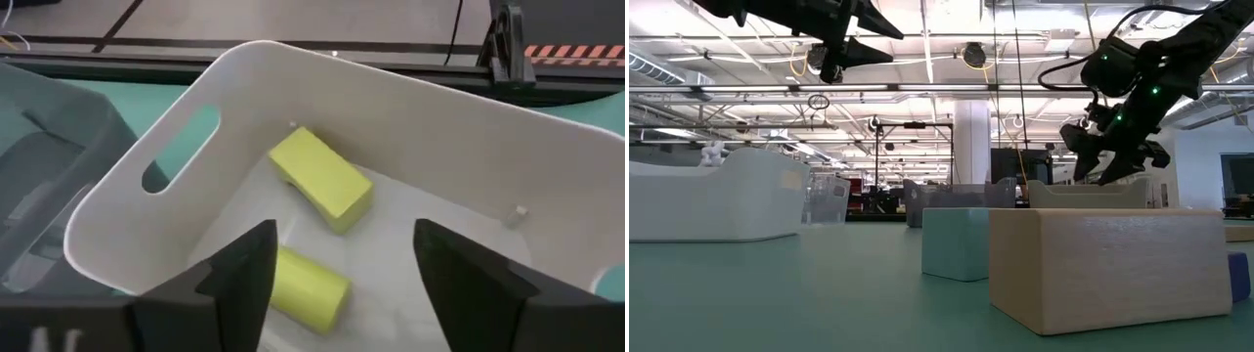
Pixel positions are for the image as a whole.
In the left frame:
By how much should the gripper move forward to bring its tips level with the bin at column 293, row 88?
Roughly 9.1 centimeters ahead of the tips.
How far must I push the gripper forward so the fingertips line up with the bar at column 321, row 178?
6.9 centimeters.
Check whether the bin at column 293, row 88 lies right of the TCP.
No
